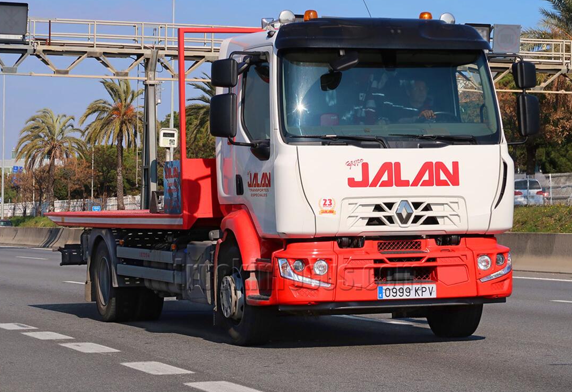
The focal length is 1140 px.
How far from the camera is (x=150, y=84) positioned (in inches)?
1226

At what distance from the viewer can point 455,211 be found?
33.0ft

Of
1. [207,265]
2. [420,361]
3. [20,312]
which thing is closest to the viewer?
[420,361]

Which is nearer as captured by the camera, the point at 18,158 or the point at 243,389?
the point at 243,389

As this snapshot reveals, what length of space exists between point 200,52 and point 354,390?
2404 cm

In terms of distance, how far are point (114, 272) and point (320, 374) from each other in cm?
529

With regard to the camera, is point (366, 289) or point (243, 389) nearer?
point (243, 389)

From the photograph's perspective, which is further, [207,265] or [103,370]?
[207,265]

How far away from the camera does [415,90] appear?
10121 mm

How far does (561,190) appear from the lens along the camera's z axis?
51.2 meters

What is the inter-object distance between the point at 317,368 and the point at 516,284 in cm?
1153

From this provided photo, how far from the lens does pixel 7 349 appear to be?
34.8 ft

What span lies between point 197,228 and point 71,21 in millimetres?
22260

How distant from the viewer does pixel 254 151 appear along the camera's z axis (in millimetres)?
10195

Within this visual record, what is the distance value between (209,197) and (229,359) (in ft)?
8.03

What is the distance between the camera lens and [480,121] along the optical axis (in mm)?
10212

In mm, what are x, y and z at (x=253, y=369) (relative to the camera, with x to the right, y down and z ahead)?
(-256, 1366, 8970)

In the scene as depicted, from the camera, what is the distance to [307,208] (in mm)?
9774

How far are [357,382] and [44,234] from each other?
137 feet

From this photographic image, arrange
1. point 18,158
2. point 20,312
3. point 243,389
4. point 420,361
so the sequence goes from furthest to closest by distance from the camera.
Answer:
point 18,158
point 20,312
point 420,361
point 243,389

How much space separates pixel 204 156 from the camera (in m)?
64.3

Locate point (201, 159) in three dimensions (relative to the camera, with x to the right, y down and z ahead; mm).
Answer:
(-868, -376, 11709)

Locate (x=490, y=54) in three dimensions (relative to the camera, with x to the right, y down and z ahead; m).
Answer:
(1.89, -1.31, 10.50)
